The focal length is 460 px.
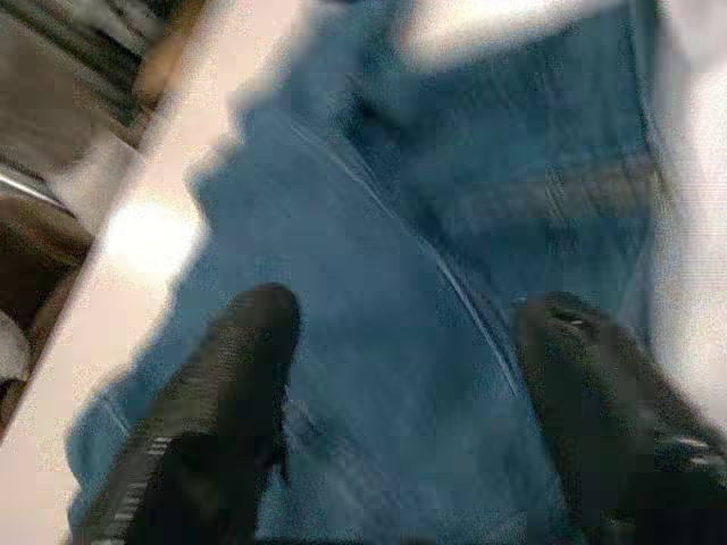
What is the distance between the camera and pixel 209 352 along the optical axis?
0.071 meters

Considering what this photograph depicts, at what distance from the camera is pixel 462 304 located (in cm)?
17.7

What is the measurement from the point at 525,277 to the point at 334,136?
5.32 inches

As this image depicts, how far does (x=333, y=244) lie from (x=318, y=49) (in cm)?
18.4

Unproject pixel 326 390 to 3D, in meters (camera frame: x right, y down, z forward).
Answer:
(-0.017, 0.048, 0.194)

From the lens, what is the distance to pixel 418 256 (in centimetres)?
18.8

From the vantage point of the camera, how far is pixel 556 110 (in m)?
0.181

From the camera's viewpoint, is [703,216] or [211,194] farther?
[211,194]

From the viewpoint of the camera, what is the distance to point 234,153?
0.331 m

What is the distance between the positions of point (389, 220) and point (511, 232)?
5.3cm

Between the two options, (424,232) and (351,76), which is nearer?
(424,232)

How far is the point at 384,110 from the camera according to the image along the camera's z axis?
0.242 meters

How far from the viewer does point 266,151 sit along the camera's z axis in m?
0.295

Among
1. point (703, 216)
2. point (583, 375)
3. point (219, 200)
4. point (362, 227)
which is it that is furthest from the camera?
point (219, 200)

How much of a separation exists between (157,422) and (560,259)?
0.146 meters

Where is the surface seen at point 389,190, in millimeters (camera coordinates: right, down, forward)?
(10, -40, 217)

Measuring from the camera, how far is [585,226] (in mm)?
162

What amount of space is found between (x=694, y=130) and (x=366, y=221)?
130 millimetres

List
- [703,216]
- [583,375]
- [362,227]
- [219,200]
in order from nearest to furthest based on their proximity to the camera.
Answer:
[583,375] → [703,216] → [362,227] → [219,200]

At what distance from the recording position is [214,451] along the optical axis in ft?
0.203

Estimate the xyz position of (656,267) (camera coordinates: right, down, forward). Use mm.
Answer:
(95, -3, 150)

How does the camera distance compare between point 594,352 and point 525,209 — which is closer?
point 594,352

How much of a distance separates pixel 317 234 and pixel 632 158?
0.462ft
